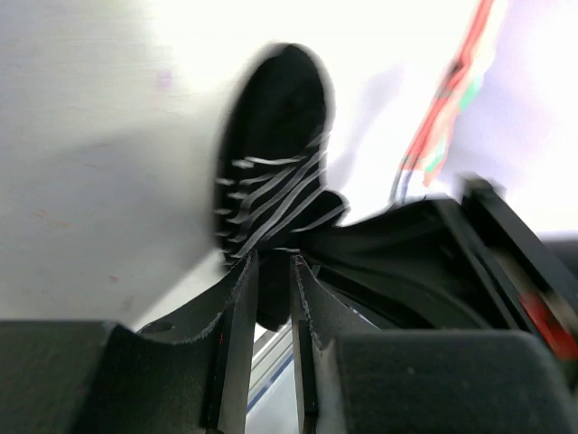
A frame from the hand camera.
viewer distance to point (462, 297) - 13.9 cm
Euclidean point (286, 384)–point (446, 176) - 45.6 cm
point (263, 394) camera range - 30.7 cm
point (286, 384) behind point (78, 167) (depth) - 26.9 cm
measured depth of point (446, 176) - 62.1 cm
point (127, 89) distance from lens - 9.2 cm
range point (263, 394) to point (78, 167) - 27.6 cm
range to point (101, 22) - 8.0 cm
